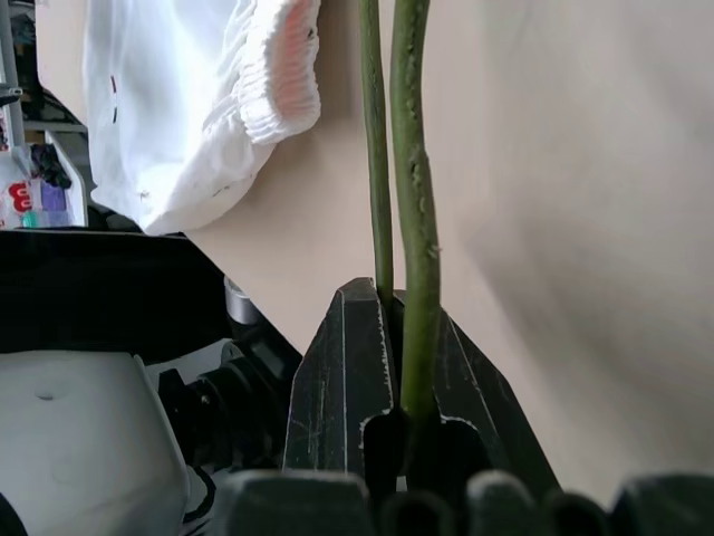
Prompt: The surface at (551, 27) is how far from the camera?
Response: about 10.6 cm

Prompt: How far away does the surface at (616, 217) sit from the point where this was shot?
Response: about 10.5 cm

Prompt: For this image, determine the depth of the surface at (239, 258).
Response: about 24.3 cm

Prompt: Can you tell me whether the surface at (570, 414) or the surface at (211, 456) is closer to the camera?
Response: the surface at (570, 414)

Prompt: So which is further, the surface at (623, 87) or the surface at (232, 213)?
Response: the surface at (232, 213)

